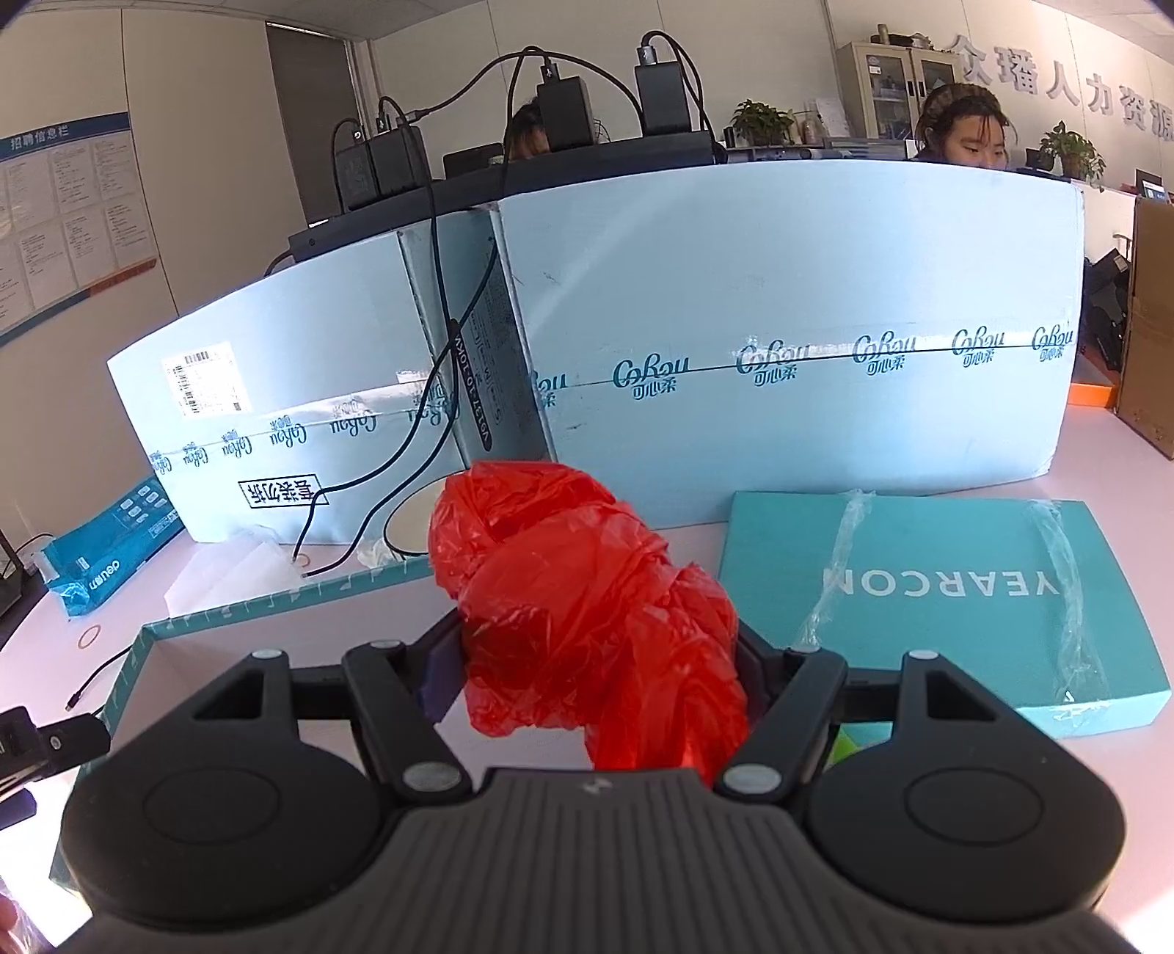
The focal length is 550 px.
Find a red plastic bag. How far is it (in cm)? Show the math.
Location: (585, 627)
Opposite edges: (456, 601), (734, 636)
Apparent size = √((734 - 456)² + (636 - 601)²) = 280 px
Actual size ≈ 6.0 cm
Distance = focal length × actual size / apparent size = 550 × 6.0 / 280 = 11.8 cm
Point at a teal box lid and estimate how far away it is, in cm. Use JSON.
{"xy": [1021, 591], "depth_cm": 26.2}
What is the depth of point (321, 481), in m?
0.469
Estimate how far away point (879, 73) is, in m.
2.328
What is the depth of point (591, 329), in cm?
35.3
